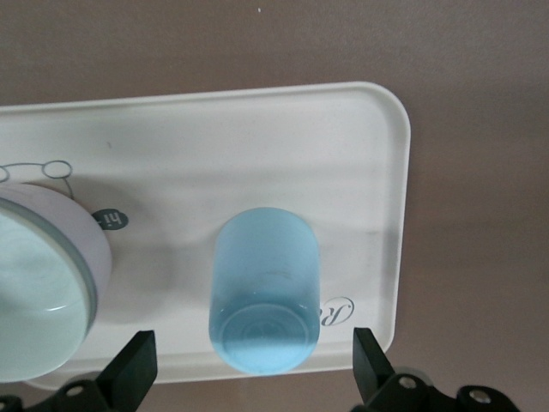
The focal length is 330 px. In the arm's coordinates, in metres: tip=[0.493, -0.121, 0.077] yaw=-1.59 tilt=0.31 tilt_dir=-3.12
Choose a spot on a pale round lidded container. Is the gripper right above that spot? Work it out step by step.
Pale round lidded container: at (39, 287)
Where the gripper would land: (256, 335)
Offset right in the image ≈ -0.154 m
Offset up in the image ≈ -0.014 m (measured in the arm's xy plane; from this camera angle, the point appears above the landing spot)
Image right, in the arm's axes = (cos(yaw), sin(yaw)) = (cos(-1.59), sin(-1.59)) = (-0.019, -1.000)
Image up, in the arm's axes = (-sin(yaw), cos(yaw)) = (1.000, -0.019)
Move = offset right × image right + offset up × image up = -0.154 × (-0.019, -1.000) + (-0.014) × (1.000, -0.019) = (-0.011, 0.154) m
Goal = tip + move = (0.493, -0.121) + (-0.011, 0.154) = (0.482, 0.033) m
Distance to move = √((-0.011)² + 0.154²) = 0.154 m
Lined up (within 0.02 m)? 0.154 ≥ 0.02, so no
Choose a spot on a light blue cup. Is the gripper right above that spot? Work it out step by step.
Light blue cup: at (265, 299)
Where the gripper would land: (256, 335)
Offset right in the image ≈ 0.005 m
Offset up in the image ≈ 0.020 m
Image right, in the arm's axes = (cos(yaw), sin(yaw)) = (cos(-1.59), sin(-1.59)) = (-0.019, -1.000)
Image up, in the arm's axes = (-sin(yaw), cos(yaw)) = (1.000, -0.019)
Move = offset right × image right + offset up × image up = 0.005 × (-0.019, -1.000) + 0.020 × (1.000, -0.019) = (0.020, -0.005) m
Goal = tip + move = (0.493, -0.121) + (0.020, -0.005) = (0.513, -0.126) m
Distance to move = √(0.020² + (-0.005)²) = 0.021 m
Lined up (within 0.02 m)? 0.021 ≥ 0.02, so no
